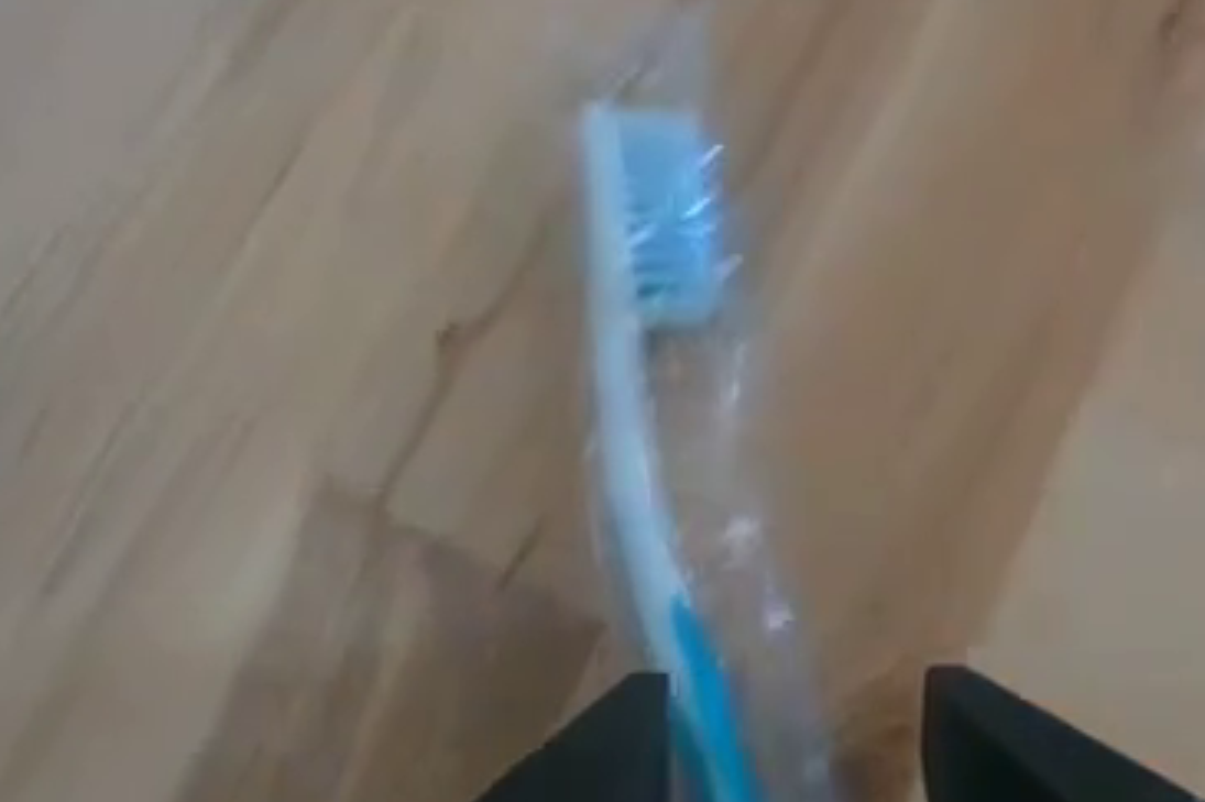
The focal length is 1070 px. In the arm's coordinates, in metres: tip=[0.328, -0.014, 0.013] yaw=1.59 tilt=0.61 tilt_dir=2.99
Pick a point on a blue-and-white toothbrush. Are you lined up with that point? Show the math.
Blue-and-white toothbrush: pixel (655, 552)
Going straight down, the gripper lands at: (769, 712)
Gap right in the image ≈ -0.015 m
Gap up in the image ≈ 0.020 m
Image right, in the arm's axes = (cos(yaw), sin(yaw)) = (cos(1.59), sin(1.59)) = (-0.019, 1.000)
Image up, in the arm's axes = (-sin(yaw), cos(yaw)) = (-1.000, -0.019)
Move = gap right × image right + gap up × image up = -0.015 × (-0.019, 1.000) + 0.020 × (-1.000, -0.019) = (-0.020, -0.015) m
Goal = tip + move = (0.328, -0.014) + (-0.020, -0.015) = (0.308, -0.029) m
Distance to move = √((-0.020)² + (-0.015)²) = 0.025 m
Lined up (within 0.02 m)? 0.025 ≥ 0.02, so no
